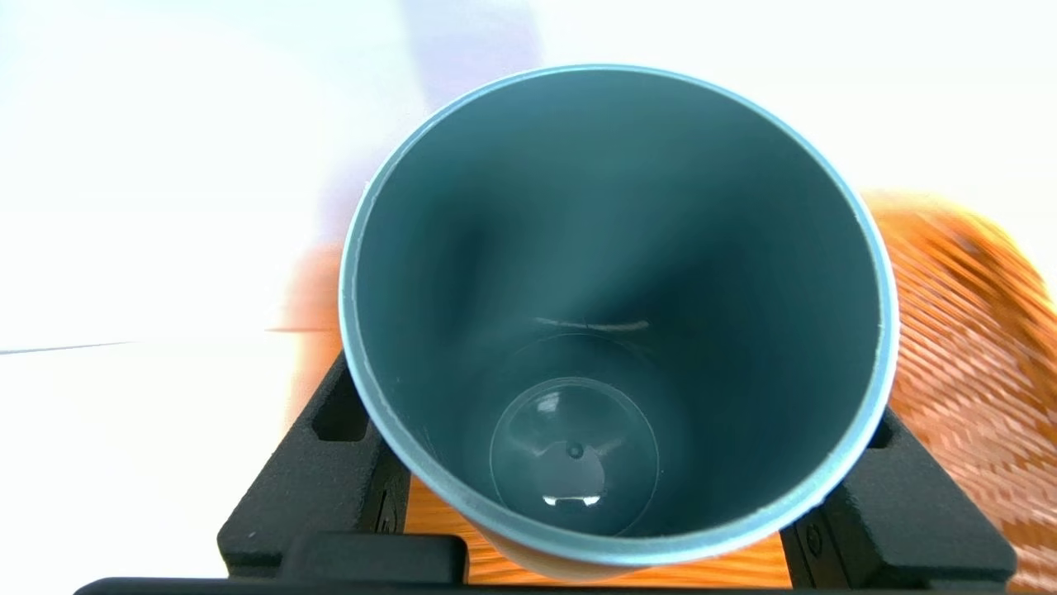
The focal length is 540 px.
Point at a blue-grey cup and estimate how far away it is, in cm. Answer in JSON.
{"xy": [619, 290], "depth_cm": 14.3}
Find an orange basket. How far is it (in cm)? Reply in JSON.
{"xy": [974, 330], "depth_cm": 26.4}
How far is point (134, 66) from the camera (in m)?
0.405
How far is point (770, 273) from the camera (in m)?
0.099
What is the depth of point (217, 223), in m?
0.347
